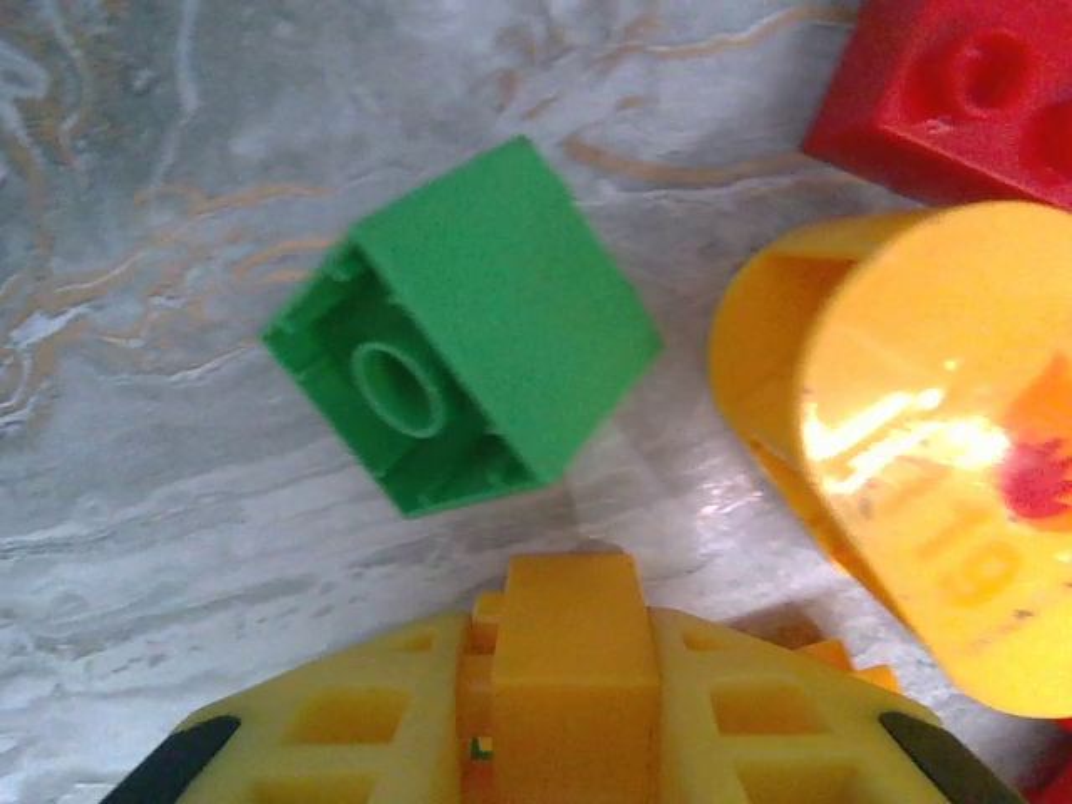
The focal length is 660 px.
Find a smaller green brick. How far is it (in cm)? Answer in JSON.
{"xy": [471, 334], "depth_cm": 6.5}
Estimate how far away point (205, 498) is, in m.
0.10
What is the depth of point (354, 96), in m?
0.09
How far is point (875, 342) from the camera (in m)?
0.07
